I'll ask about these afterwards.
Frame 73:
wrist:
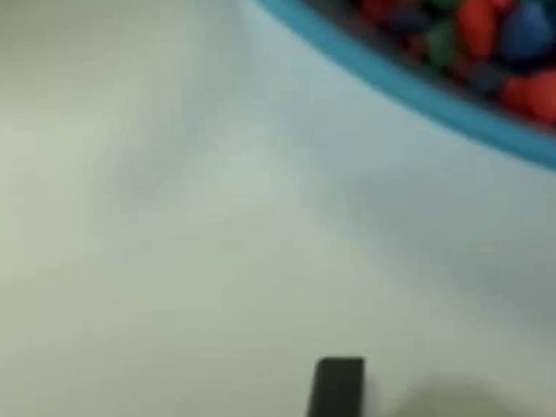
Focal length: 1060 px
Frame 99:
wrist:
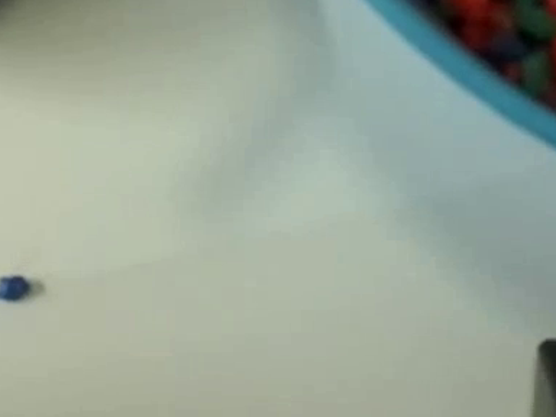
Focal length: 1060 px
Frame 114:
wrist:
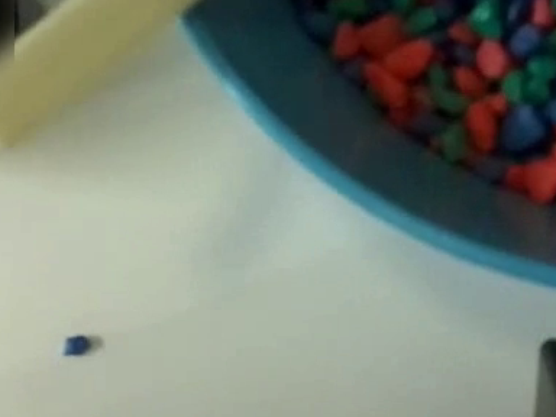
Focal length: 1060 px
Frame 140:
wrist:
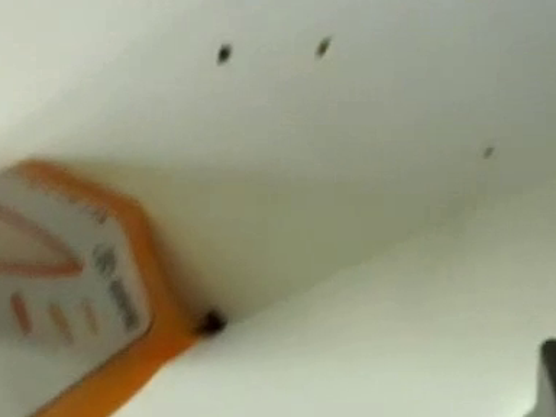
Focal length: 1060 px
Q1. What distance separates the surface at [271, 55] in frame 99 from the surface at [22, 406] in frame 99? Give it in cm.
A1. Around 7.3 centimetres.

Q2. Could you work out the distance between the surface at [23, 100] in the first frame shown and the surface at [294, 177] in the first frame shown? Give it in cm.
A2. Around 4.8 centimetres.

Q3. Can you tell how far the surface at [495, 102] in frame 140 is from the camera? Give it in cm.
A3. Around 29.6 centimetres.

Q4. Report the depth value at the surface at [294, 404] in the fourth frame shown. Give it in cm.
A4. Around 35.1 centimetres.

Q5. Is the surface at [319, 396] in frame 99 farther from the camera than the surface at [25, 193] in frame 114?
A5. No.

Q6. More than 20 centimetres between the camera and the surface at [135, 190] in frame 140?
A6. Yes.

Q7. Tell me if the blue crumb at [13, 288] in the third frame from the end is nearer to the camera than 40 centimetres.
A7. Yes.

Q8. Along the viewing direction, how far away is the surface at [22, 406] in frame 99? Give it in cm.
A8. Around 17.7 centimetres.

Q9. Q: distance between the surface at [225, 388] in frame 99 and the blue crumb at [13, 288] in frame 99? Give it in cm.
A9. Around 3.9 centimetres.

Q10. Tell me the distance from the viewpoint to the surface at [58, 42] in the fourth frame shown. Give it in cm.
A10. Around 34.7 centimetres.

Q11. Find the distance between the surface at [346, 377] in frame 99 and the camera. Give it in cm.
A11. Around 17.4 centimetres.

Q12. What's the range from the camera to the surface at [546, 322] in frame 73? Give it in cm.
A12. Around 16.7 centimetres.

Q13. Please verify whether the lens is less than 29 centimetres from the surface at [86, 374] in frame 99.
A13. Yes.

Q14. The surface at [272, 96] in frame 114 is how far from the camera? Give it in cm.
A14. Around 16.0 centimetres.

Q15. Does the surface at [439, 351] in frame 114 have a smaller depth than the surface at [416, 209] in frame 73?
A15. No.

